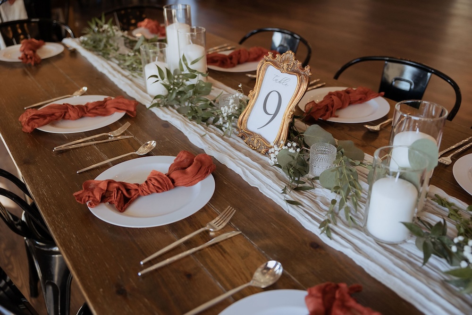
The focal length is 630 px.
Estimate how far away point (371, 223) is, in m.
1.13
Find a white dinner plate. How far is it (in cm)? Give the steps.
Location: (153, 202)
Edges: (88, 207), (212, 194)
Size in the image = sqrt((212 - 88)^2 + (207 - 194)^2) = 125 px
Real size ≈ 24.4 cm
Depth = focal length * real size / size in the image = 630 * 24.4 / 125 = 123.0 cm
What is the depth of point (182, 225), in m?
1.19
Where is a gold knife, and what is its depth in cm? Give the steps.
Location: (190, 251)
Edges: (138, 274), (240, 231)
Size in the image = sqrt((240 - 138)^2 + (274 - 231)^2) = 111 px
Real size ≈ 19.7 cm
Depth = focal length * real size / size in the image = 630 * 19.7 / 111 = 111.8 cm
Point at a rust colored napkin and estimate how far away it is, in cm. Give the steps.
Location: (153, 183)
Edges: (78, 200), (214, 165)
Size in the image = sqrt((214 - 78)^2 + (200 - 165)^2) = 140 px
Real size ≈ 27.8 cm
Depth = focal length * real size / size in the image = 630 * 27.8 / 140 = 125.1 cm
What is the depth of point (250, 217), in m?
1.21
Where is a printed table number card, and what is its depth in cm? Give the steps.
Location: (273, 101)
Edges: (253, 148), (292, 52)
Size in the image = sqrt((292 - 253)^2 + (148 - 52)^2) = 104 px
Real size ≈ 22.6 cm
Depth = focal length * real size / size in the image = 630 * 22.6 / 104 = 136.9 cm
